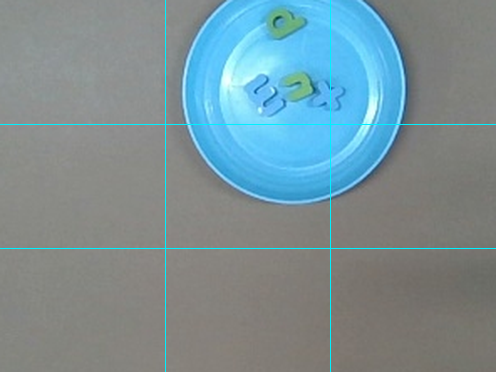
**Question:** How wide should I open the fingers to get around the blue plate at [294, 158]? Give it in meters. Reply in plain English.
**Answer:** Approximately 0.200 m.

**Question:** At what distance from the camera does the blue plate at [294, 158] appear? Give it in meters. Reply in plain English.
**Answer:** Looks like 0.609 m.

